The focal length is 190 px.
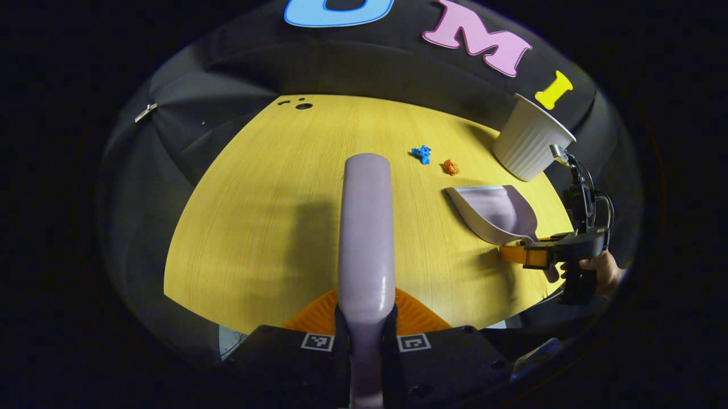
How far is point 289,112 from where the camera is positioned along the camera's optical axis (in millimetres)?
432

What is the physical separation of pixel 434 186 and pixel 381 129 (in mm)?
216

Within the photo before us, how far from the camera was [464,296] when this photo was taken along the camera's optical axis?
0.205 meters

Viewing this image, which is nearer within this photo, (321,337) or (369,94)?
(321,337)

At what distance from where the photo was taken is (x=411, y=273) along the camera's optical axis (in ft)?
0.732

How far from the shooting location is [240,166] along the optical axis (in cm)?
29.4

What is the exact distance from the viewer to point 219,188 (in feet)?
0.849

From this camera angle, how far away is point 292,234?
0.234 meters

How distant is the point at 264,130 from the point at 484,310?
618mm

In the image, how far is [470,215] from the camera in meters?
0.264

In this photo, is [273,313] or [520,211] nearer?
[273,313]

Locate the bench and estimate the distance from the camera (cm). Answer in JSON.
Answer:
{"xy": [256, 216], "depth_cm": 24.2}

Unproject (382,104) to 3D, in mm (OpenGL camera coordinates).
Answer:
(62, 393, -512)

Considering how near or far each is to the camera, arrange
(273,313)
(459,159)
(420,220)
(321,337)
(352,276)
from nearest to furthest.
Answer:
1. (321,337)
2. (352,276)
3. (273,313)
4. (420,220)
5. (459,159)

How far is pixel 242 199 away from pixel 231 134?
1.259 ft

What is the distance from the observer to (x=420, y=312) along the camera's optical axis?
9.7 centimetres

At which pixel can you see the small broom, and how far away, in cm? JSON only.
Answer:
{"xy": [367, 233], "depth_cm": 11.9}

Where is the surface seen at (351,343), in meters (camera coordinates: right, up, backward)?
(-0.008, -0.102, -0.089)

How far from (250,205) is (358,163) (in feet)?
0.693
